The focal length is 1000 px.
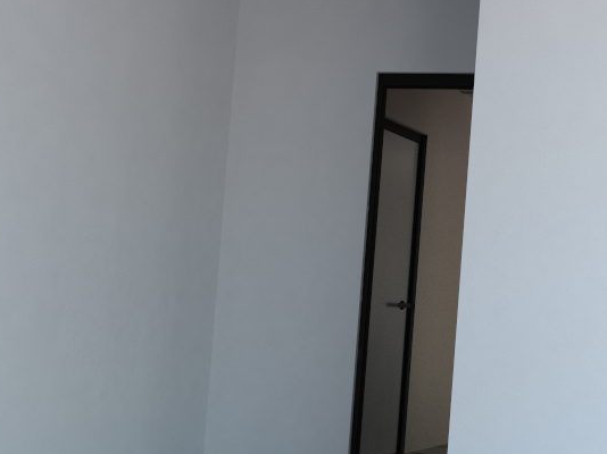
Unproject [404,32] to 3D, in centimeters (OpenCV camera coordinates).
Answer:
(49, -95, 490)

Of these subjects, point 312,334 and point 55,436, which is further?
point 312,334

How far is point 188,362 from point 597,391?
245 cm

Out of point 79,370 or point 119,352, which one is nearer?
point 79,370

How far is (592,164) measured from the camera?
9.82ft

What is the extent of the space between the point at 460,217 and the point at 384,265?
3.77ft

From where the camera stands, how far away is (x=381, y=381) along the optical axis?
6195 millimetres

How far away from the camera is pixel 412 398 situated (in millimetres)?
6485

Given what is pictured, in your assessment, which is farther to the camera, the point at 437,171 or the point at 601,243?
the point at 437,171

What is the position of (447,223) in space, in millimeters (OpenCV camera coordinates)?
(999, -28, 6889)

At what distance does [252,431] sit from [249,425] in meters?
0.04

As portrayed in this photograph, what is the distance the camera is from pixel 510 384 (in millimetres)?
3050

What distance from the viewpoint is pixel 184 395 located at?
16.0 ft

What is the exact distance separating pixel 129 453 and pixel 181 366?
1.80 ft

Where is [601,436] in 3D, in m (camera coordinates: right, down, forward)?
(0.89, 0.62, 2.89)

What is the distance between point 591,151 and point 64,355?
85.3 inches

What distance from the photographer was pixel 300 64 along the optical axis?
16.7ft

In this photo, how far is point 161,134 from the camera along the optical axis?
4.58m

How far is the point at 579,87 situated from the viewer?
304 cm

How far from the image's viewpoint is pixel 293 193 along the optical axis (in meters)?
5.03

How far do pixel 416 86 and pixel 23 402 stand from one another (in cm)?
236

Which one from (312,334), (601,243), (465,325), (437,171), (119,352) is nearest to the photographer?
(601,243)

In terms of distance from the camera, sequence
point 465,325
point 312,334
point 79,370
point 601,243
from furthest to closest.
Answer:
1. point 312,334
2. point 79,370
3. point 465,325
4. point 601,243
